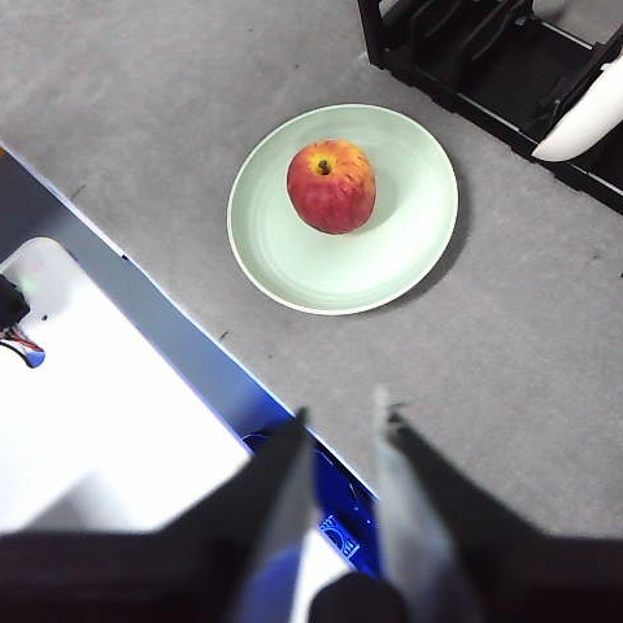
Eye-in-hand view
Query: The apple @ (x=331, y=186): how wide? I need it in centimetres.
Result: 7.1
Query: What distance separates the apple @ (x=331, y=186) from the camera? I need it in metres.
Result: 0.451
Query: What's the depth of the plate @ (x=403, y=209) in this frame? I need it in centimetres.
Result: 50.2
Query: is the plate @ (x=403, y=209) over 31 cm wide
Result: no
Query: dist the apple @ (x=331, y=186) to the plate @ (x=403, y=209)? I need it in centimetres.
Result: 7.9
